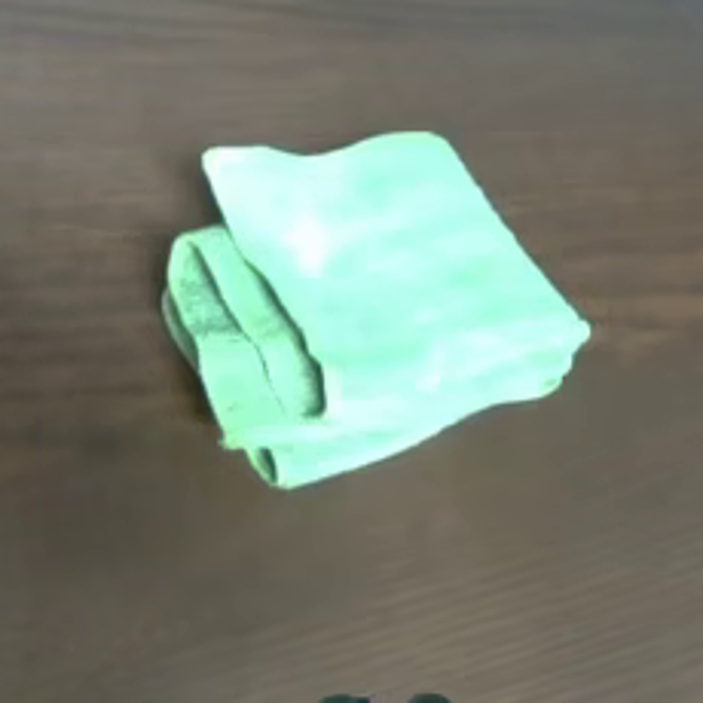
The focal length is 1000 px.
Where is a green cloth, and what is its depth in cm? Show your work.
Pixel: (371, 316)
Endpoints: (311, 157), (422, 438)
Size in pixels = √((422 - 311)² + (438 - 157)²) = 302 px
True size ≈ 11.8 cm
Distance = focal length × true size / size in pixels = 1000 × 11.8 / 302 = 39.1 cm
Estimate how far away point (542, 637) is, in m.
0.381
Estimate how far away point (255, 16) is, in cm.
47.8
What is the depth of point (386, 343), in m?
0.353
